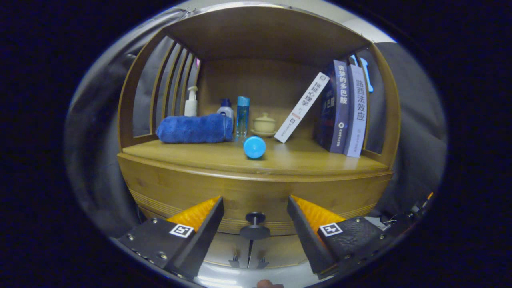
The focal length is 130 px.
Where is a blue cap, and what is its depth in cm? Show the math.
Pixel: (255, 147)
Edge pixels: (243, 147), (265, 147)
Size in the image = 265 - 243 = 22 px
Real size ≈ 3.1 cm
Distance = focal length × real size / size in the image = 130 × 3.1 / 22 = 18.3 cm
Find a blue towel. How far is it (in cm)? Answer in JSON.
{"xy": [182, 129], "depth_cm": 22.6}
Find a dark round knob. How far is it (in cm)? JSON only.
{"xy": [255, 232], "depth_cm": 11.3}
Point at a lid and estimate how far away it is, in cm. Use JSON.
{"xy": [265, 119], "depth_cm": 37.9}
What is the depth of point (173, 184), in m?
0.14
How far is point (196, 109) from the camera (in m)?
0.40
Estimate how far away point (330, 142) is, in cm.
27.1
